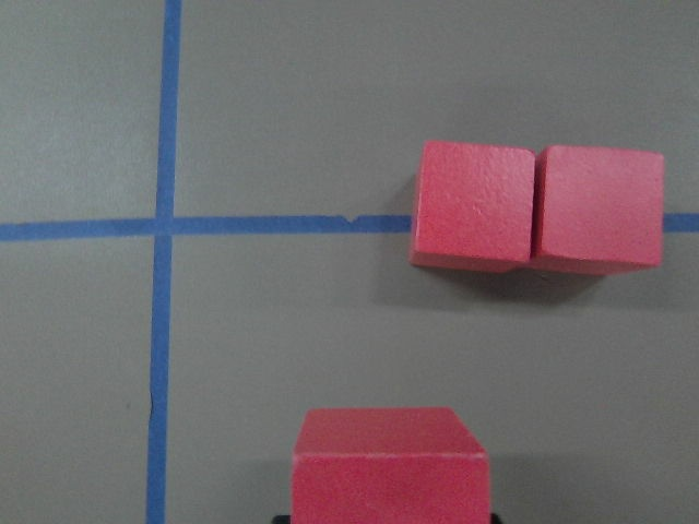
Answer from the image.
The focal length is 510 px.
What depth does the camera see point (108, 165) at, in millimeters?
approx. 277 mm
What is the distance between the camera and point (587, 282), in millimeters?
approx. 253 mm
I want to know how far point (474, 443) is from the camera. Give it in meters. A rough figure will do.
approx. 0.15 m
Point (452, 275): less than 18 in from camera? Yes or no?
yes
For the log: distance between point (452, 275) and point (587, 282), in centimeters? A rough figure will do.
approx. 7 cm
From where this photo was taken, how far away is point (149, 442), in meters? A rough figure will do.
approx. 0.26 m
